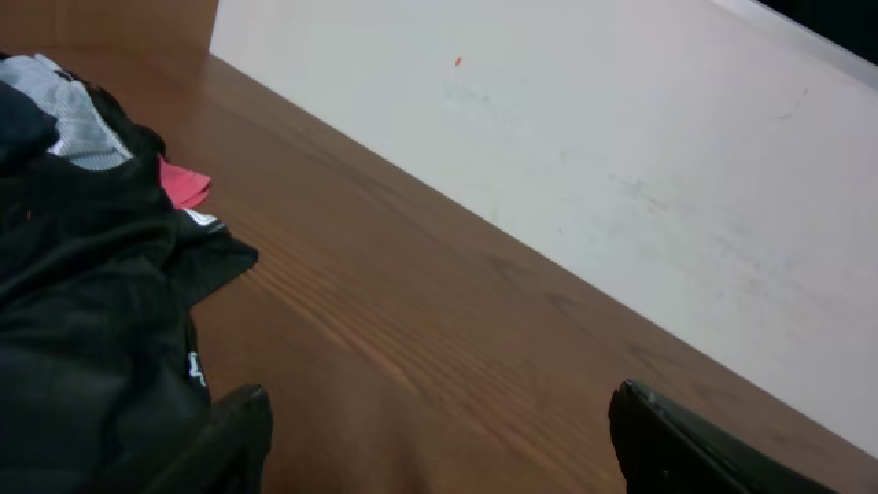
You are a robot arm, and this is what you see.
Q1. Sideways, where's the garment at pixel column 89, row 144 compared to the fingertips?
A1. Just about 268 mm to the left.

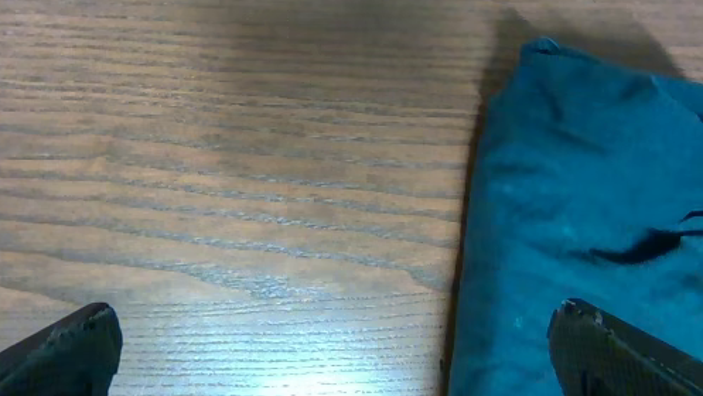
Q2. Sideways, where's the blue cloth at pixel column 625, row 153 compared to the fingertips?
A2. Just about 121 mm to the right.

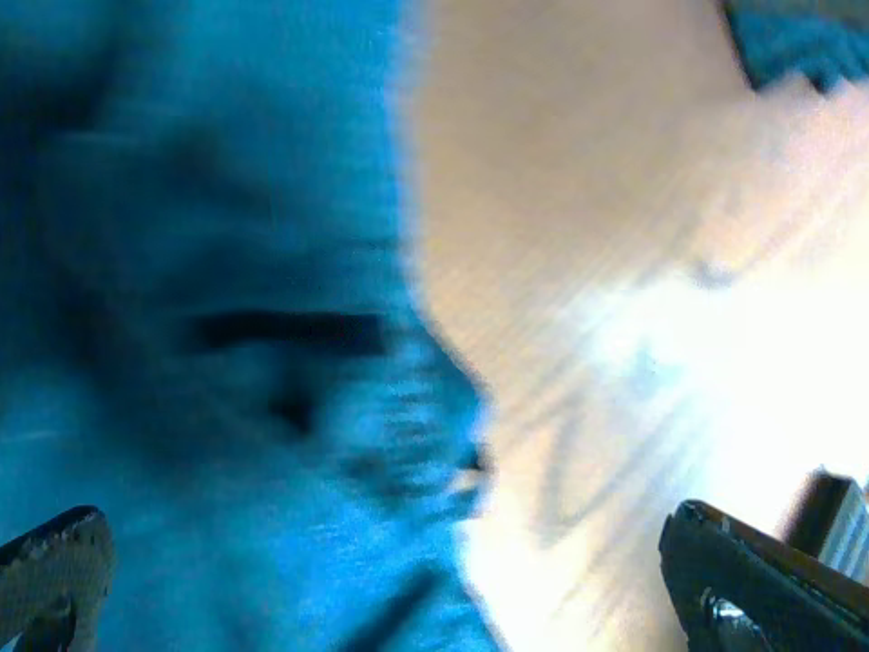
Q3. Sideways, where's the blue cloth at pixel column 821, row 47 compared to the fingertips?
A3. Just about 259 mm to the right.

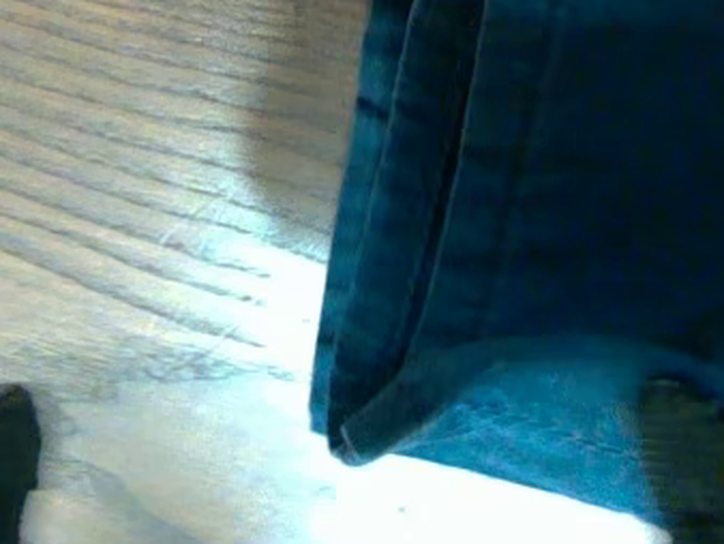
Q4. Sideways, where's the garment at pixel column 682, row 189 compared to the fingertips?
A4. Just about 67 mm to the right.

